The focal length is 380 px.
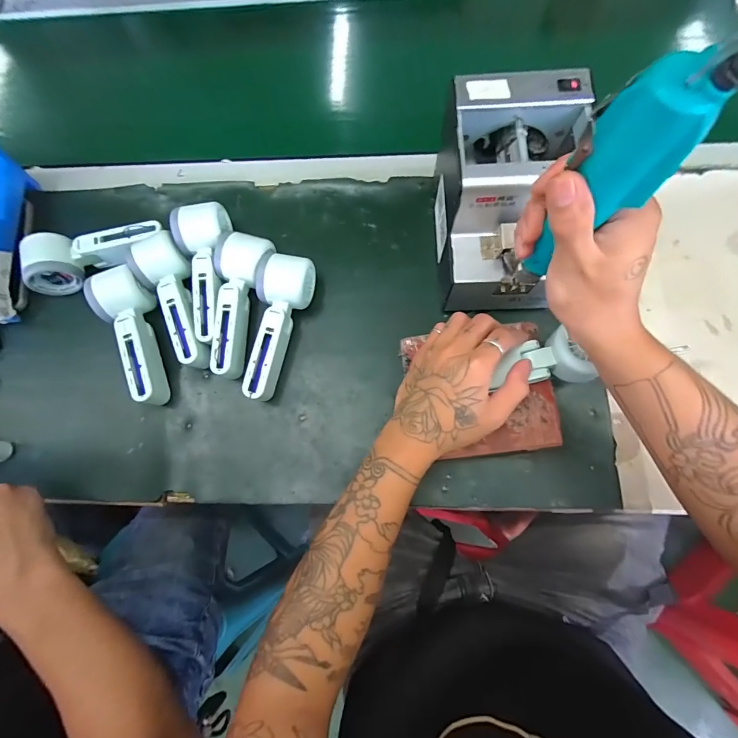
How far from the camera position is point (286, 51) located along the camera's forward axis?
1656 mm

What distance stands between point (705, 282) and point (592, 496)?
28.6 cm

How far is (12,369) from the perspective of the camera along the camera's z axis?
1.595 ft

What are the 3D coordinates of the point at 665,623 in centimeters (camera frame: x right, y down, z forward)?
(68.2, 58.5, 87.2)

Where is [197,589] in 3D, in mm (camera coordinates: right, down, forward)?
(-261, 335, 577)

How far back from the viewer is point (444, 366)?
0.334m

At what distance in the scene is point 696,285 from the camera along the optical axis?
0.440 metres

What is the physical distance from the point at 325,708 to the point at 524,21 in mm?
2121

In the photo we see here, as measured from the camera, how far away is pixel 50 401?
48.6 cm

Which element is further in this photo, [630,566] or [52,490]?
[630,566]

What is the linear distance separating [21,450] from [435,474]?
0.481 m

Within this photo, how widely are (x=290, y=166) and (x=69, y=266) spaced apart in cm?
30.3

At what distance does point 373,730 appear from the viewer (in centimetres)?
31.5

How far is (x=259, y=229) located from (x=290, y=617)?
1.417ft

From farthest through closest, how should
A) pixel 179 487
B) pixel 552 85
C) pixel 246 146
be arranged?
pixel 246 146 → pixel 179 487 → pixel 552 85

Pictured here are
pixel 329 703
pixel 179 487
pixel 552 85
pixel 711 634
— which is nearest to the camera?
pixel 329 703

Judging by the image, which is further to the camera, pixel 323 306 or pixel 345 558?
pixel 323 306

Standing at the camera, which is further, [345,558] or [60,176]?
[60,176]

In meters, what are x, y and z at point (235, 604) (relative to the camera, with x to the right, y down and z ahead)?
(-0.252, 0.447, 0.718)

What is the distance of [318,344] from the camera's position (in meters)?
0.458

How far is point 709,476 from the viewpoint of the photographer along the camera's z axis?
0.275 meters

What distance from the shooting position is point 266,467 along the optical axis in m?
0.416

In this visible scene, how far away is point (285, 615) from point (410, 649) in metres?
0.152
